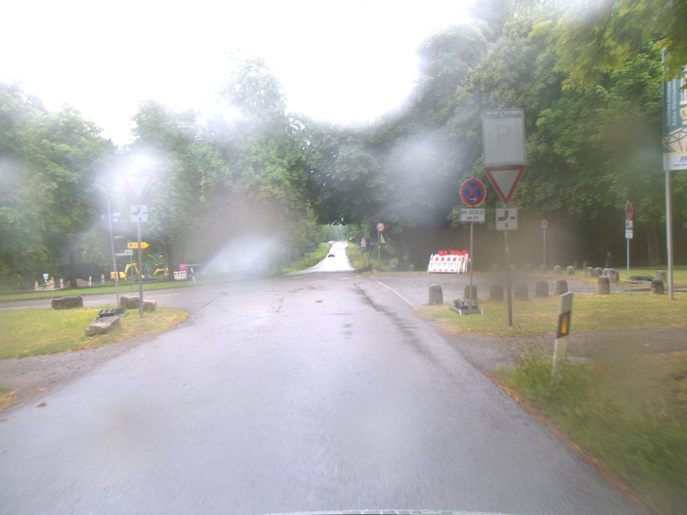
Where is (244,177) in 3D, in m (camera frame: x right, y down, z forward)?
(-7.33, -5.69, 51.58)

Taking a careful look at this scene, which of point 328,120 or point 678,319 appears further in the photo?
point 328,120

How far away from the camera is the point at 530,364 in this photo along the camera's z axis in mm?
8379

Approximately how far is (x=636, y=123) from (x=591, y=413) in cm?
3344

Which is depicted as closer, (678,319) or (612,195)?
(678,319)

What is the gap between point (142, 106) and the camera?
167 feet

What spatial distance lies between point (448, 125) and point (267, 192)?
13.7 metres

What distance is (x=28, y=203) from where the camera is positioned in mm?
43845

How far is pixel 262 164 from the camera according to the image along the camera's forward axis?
2309 inches

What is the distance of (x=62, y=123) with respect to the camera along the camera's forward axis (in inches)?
1873

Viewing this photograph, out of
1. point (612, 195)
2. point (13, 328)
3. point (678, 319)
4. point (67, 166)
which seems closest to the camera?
point (678, 319)

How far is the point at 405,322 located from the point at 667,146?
906 centimetres

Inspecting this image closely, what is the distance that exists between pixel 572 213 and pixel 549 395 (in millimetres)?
42343

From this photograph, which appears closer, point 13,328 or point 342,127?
point 13,328

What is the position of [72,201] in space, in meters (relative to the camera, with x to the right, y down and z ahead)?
(-17.99, -3.57, 46.51)

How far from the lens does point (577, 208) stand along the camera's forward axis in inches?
1766

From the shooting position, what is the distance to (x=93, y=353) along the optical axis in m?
12.4

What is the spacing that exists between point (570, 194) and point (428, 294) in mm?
26804

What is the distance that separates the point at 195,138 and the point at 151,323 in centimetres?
4182

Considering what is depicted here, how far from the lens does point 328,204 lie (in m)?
54.4

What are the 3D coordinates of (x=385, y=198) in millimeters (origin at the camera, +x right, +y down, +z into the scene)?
(3014, -4079, 49688)

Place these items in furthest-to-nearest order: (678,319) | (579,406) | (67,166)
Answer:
(67,166), (678,319), (579,406)

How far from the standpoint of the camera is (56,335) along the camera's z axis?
15484 mm
